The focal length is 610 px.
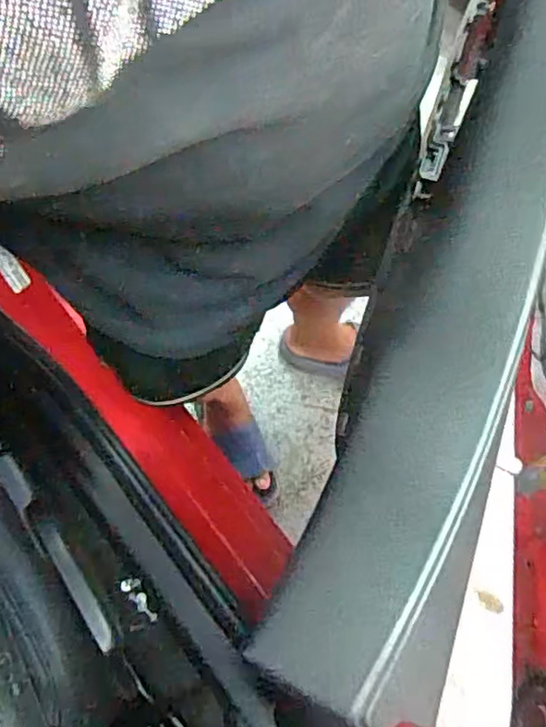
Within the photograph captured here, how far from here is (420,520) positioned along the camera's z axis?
26.4 cm

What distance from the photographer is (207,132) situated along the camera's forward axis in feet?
0.939

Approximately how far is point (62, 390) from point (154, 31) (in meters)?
0.682

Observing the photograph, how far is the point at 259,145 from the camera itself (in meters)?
0.305

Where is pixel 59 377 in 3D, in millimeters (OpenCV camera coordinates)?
(-297, 15, 850)

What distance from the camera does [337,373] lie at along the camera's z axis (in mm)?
1298

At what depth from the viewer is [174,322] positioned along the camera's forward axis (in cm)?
51.4

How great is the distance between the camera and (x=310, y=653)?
25.8 cm

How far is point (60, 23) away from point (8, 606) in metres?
0.588

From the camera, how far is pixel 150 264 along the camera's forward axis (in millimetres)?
446

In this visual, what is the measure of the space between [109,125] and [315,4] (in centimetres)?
10.9

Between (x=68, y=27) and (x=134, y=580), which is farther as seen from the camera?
(x=134, y=580)

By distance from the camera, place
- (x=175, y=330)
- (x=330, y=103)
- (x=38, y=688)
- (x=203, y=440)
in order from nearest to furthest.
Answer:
(x=330, y=103)
(x=175, y=330)
(x=38, y=688)
(x=203, y=440)

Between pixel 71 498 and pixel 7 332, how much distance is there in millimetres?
248

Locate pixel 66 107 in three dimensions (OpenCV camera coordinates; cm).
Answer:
(-8.9, -11.0, 24.7)

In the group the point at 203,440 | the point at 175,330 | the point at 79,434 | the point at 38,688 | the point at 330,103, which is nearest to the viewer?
the point at 330,103

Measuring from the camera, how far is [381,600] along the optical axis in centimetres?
25.8

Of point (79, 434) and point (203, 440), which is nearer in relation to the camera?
point (79, 434)

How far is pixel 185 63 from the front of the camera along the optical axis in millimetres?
259

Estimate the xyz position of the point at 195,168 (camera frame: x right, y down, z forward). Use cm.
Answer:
(-4.2, -10.5, 31.5)

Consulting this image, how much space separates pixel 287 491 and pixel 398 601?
0.999 m

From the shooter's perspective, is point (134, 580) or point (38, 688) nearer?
point (38, 688)

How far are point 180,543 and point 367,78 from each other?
2.281ft
